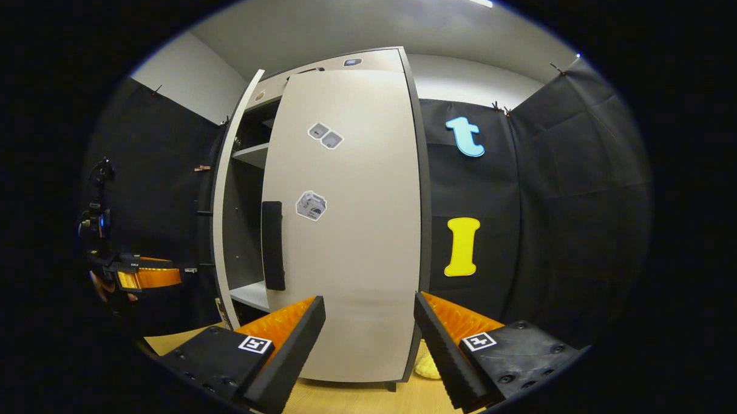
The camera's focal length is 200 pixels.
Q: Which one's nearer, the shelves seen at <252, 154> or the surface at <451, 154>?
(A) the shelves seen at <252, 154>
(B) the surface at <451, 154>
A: A
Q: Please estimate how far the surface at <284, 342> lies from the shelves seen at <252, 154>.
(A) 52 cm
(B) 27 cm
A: A
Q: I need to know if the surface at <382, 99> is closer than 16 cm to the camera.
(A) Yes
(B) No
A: B
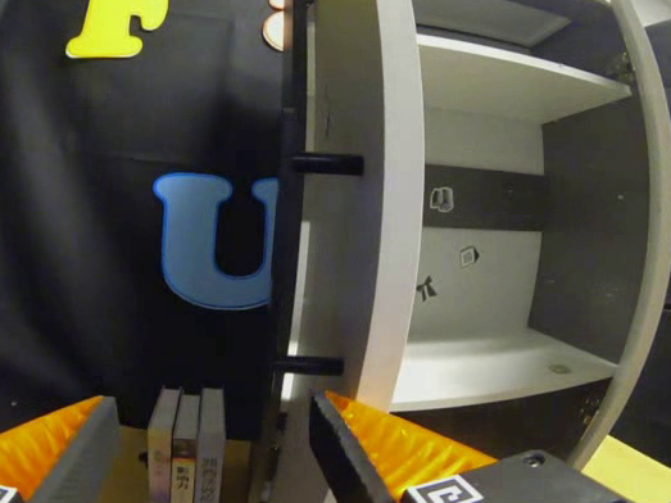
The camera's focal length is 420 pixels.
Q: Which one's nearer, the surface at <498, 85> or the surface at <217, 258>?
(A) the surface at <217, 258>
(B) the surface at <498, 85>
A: B
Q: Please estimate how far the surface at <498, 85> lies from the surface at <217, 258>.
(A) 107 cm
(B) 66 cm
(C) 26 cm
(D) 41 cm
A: B
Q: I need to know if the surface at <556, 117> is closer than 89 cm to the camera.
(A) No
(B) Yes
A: B
